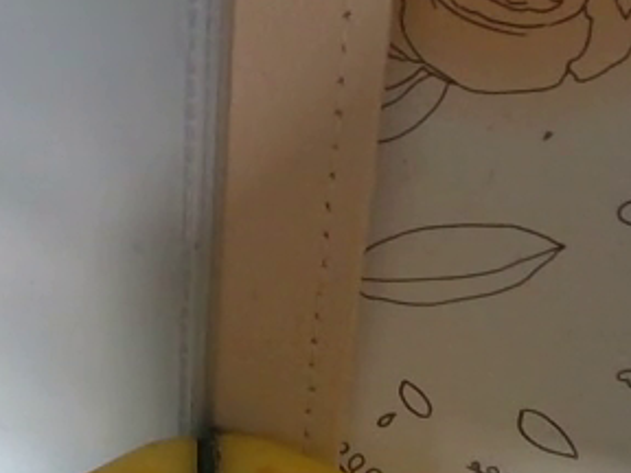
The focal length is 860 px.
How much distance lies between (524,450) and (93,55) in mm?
59

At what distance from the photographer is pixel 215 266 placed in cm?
8.7

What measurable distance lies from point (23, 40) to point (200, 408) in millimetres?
43

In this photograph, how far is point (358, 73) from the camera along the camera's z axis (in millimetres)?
80

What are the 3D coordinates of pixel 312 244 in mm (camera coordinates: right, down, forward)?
(-1, 1, 86)

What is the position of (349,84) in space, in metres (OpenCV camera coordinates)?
(0.003, -0.014, 0.080)

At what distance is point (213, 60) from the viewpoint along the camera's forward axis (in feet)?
0.257

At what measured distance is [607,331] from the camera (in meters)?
0.087

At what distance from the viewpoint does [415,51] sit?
0.263 ft

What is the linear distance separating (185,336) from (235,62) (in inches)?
1.15

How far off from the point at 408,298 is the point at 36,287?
39 millimetres

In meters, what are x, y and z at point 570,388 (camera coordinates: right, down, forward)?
(0.025, 0.015, 0.090)

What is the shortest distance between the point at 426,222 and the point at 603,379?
0.076ft

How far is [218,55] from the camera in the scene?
0.078 metres

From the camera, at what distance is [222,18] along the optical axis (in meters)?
0.077

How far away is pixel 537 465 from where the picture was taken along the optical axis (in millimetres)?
94

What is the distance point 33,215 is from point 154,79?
0.020m

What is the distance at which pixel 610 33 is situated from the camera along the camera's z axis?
7.8 cm
